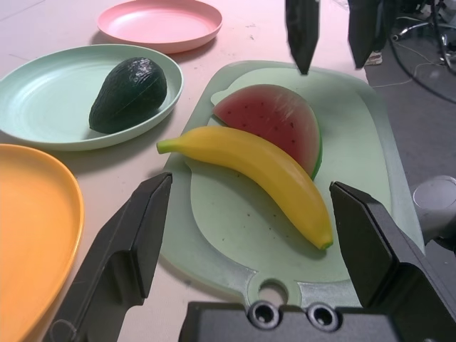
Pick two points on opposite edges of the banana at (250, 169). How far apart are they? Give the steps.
True size ≈ 13.9 cm
Opposite edges: (188, 132), (327, 215)
Apparent size = √((327 − 188)² + (215 − 132)²) = 162 px
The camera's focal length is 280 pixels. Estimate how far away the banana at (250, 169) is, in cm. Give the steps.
Depth = focal length × true size ÷ apparent size = 280 × 13.9 ÷ 162 = 24.0 cm
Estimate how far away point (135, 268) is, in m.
0.085
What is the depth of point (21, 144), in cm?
27.1
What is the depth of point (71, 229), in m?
0.210
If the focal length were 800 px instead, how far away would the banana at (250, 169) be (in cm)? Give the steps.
Depth = focal length × true size ÷ apparent size = 800 × 13.9 ÷ 162 = 68.6 cm
